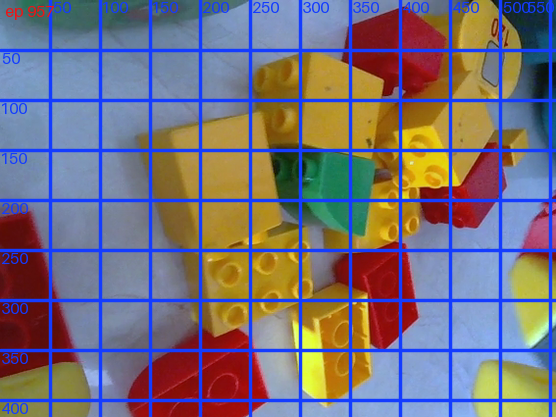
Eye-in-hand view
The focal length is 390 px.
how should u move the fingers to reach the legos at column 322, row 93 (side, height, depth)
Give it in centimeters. Relative to the gripper's fingertips, the legos at column 322, row 93 is positioned 1.5 cm to the right, 5.8 cm up and 7.5 cm forward.
